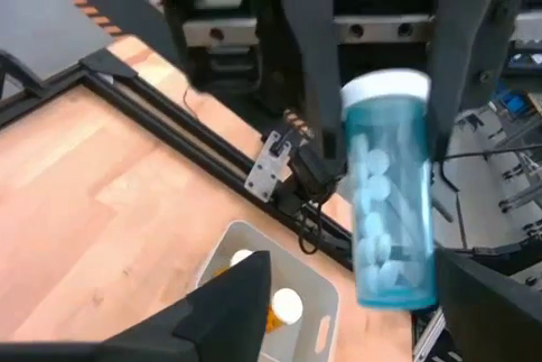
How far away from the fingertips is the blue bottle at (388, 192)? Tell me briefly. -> The blue bottle at (388, 192) lies roughly 1.0 inches from the fingertips.
